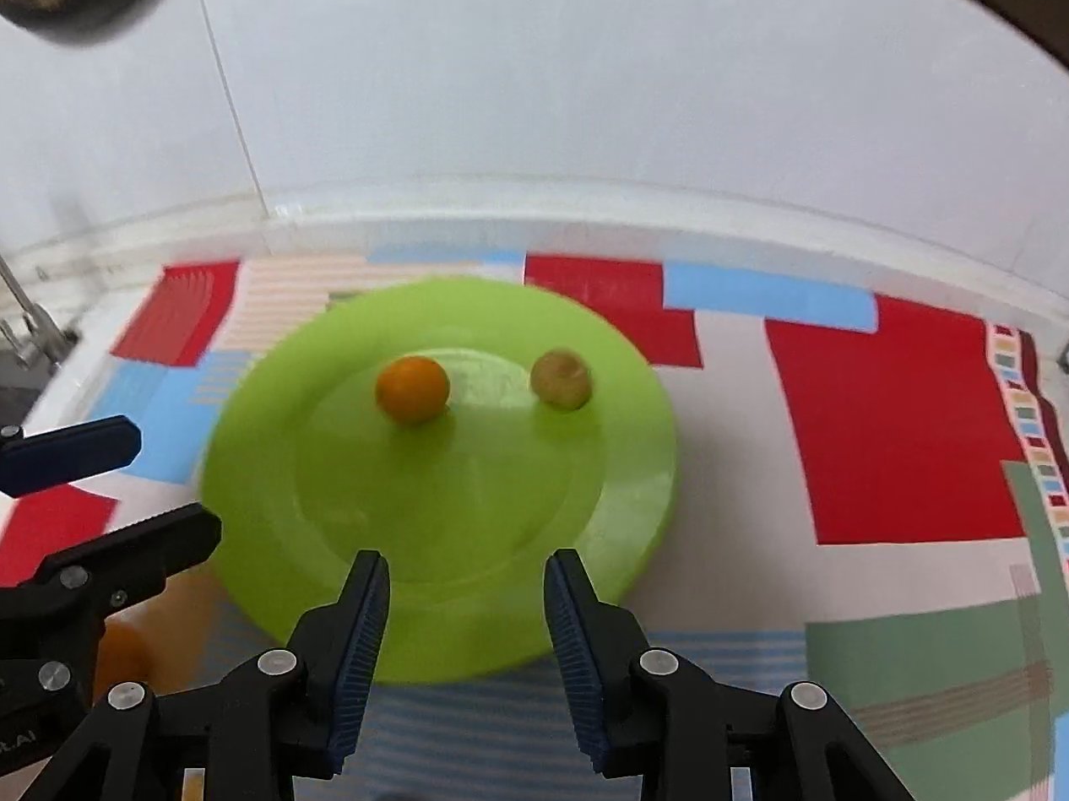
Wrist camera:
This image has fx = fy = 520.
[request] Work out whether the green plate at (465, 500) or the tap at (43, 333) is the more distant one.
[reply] The tap.
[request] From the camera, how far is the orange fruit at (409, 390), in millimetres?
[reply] 241 mm.
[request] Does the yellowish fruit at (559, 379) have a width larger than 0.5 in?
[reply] Yep.
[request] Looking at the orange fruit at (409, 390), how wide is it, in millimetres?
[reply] 35 mm.
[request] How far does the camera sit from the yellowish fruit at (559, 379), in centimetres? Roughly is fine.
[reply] 24 cm.
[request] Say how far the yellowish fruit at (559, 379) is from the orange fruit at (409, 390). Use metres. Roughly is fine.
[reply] 0.07 m.
